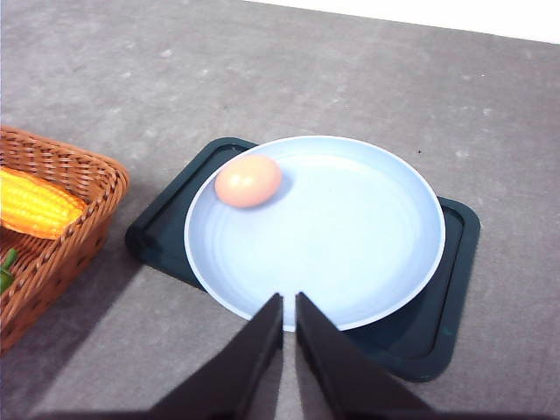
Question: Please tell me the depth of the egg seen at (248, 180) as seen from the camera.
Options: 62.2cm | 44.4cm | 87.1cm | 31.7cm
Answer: 31.7cm

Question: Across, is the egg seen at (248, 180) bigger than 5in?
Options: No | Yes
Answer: No

